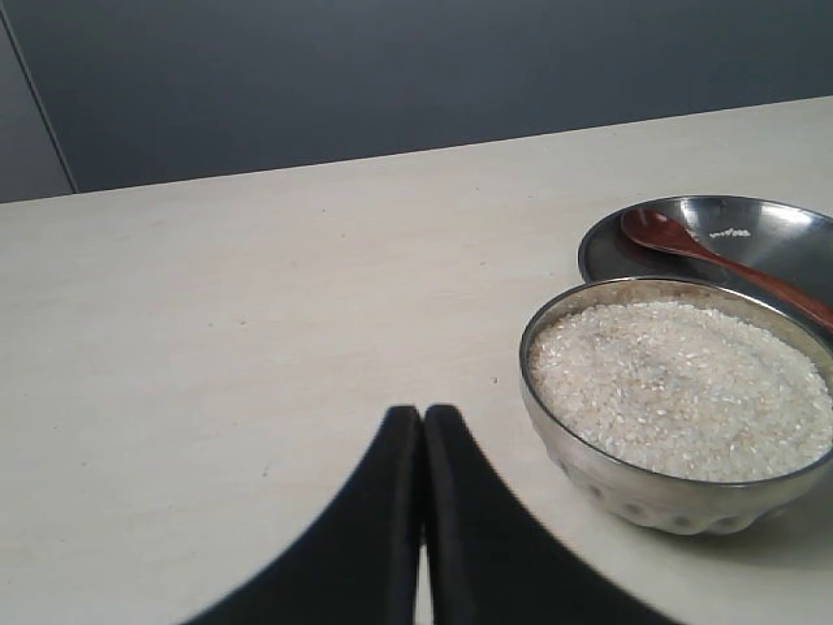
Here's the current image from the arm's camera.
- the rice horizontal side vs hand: right
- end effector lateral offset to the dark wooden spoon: right 17.9 centimetres
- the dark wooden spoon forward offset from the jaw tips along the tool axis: 37.8 centimetres
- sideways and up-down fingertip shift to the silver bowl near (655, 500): right 9.0 centimetres, down 9.1 centimetres
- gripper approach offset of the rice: 15.0 centimetres
